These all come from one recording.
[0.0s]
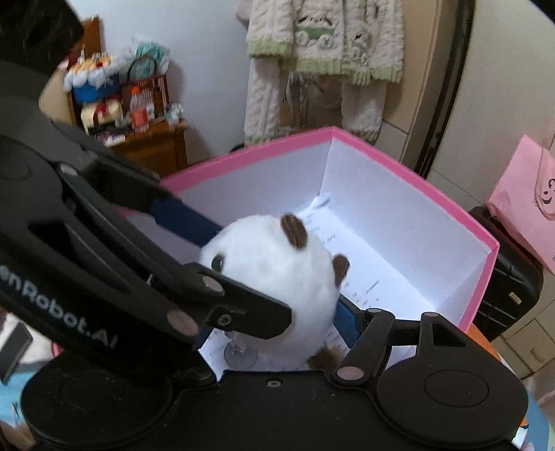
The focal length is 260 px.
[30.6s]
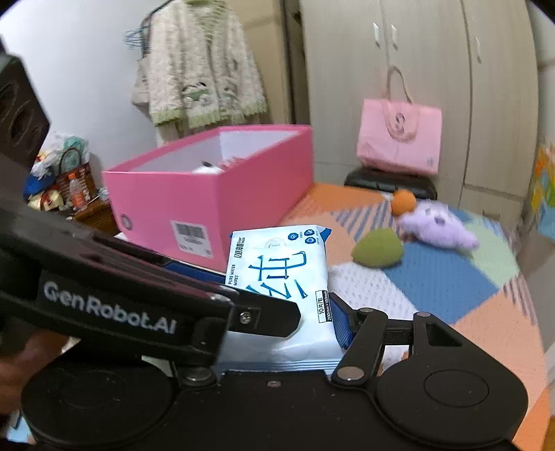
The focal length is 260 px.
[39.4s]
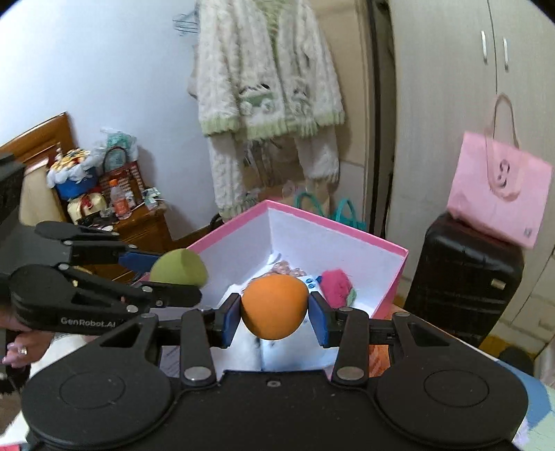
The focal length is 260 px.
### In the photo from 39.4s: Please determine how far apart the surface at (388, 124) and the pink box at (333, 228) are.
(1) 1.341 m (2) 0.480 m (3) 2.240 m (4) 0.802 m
(4)

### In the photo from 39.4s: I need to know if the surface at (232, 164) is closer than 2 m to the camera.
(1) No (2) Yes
(2)

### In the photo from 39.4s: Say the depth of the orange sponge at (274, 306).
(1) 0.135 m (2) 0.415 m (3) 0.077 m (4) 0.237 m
(1)

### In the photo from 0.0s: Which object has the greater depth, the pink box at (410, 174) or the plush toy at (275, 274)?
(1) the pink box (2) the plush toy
(1)

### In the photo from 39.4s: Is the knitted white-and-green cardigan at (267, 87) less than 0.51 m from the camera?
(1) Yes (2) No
(2)

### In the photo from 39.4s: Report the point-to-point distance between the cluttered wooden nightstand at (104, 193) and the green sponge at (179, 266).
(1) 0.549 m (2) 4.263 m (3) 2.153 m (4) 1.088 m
(4)

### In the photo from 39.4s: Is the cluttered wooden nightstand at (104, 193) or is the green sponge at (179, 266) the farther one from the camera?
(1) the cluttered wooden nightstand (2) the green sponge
(1)

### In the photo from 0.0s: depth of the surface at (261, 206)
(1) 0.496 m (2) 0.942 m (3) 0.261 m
(3)

